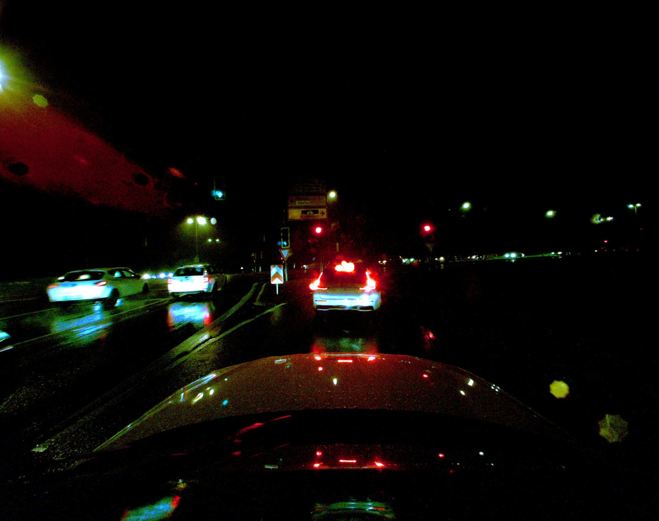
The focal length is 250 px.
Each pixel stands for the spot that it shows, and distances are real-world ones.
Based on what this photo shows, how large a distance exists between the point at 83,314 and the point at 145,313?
1.38 metres

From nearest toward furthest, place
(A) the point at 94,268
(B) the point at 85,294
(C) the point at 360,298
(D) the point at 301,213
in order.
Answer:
1. (C) the point at 360,298
2. (B) the point at 85,294
3. (A) the point at 94,268
4. (D) the point at 301,213

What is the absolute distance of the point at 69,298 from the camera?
820cm

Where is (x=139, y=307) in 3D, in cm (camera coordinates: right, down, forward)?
(-630, 154, 799)

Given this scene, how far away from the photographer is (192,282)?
10.1m

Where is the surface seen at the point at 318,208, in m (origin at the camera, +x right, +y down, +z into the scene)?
(-1.01, -3.12, 15.62)

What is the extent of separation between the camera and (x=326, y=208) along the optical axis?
1569 centimetres

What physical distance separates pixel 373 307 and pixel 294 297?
488 centimetres

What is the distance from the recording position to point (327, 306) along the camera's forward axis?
19.9 ft

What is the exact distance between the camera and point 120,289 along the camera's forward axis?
9.73m

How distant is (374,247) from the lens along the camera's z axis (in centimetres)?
6619

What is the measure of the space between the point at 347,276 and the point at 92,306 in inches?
284

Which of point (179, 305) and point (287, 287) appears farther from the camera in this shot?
point (287, 287)

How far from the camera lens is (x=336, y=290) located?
608 centimetres

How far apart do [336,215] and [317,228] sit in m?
22.5

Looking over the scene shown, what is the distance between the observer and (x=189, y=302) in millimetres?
9528

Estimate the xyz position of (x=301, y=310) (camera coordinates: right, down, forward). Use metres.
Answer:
(-0.99, 1.53, 7.49)

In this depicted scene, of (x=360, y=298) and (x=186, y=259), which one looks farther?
(x=186, y=259)

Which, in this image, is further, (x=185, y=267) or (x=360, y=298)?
(x=185, y=267)

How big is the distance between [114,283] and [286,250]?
8796 millimetres

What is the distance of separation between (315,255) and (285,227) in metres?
35.7

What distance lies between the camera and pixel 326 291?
6163 mm

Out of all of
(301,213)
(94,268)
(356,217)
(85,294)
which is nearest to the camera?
(85,294)
